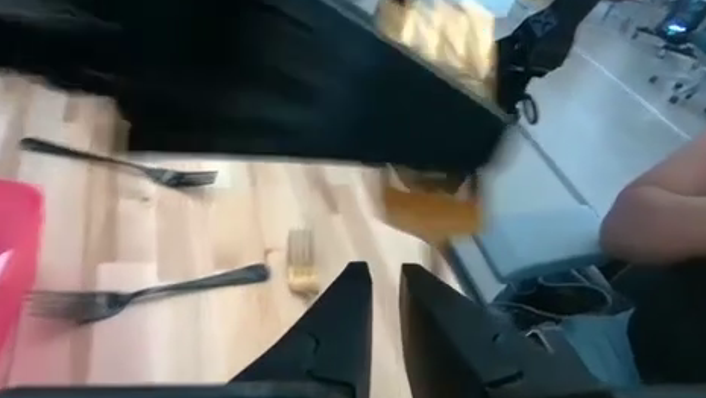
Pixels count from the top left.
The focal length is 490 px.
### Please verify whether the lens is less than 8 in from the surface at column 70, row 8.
Yep.

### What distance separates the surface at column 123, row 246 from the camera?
389 mm or so.

